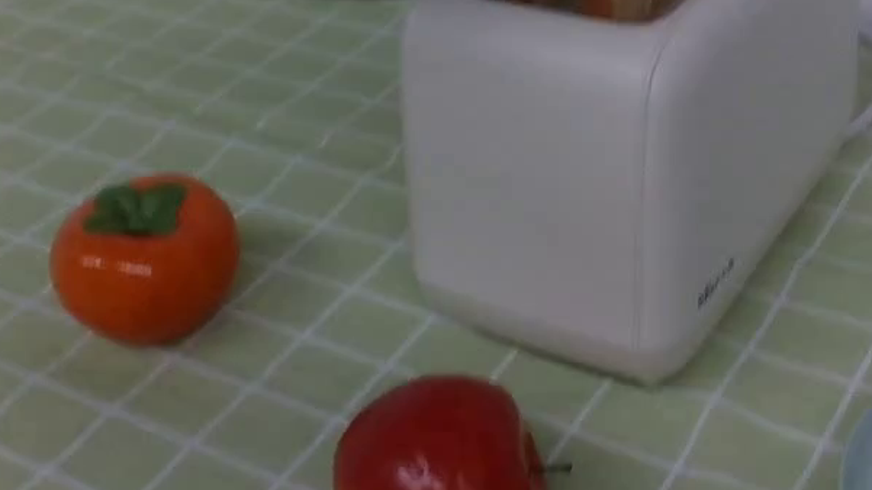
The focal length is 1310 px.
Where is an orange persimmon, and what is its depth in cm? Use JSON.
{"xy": [147, 244], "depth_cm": 60.5}
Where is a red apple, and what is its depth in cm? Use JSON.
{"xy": [437, 468], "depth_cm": 45.0}
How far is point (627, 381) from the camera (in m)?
0.583
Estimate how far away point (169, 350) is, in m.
0.634
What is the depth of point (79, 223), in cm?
61.9
